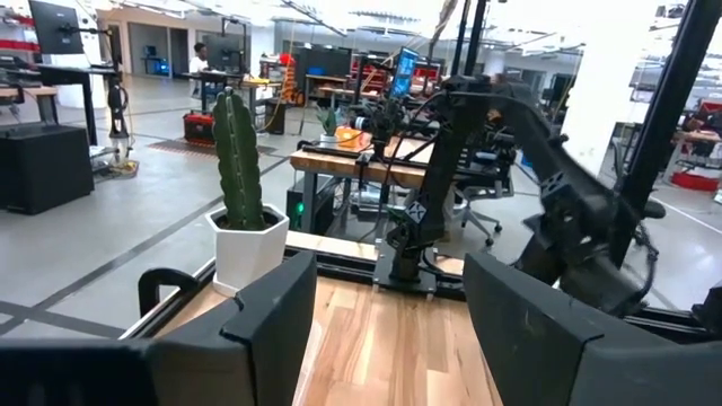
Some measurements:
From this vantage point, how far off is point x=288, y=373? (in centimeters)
7.9 cm.
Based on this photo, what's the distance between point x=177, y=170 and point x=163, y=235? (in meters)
1.709 m.
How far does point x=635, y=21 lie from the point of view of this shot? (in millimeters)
4228 mm.
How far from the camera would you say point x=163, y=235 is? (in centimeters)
274.8 cm.
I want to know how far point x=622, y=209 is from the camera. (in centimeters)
47.4 cm.
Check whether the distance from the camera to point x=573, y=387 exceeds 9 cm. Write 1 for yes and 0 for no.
0
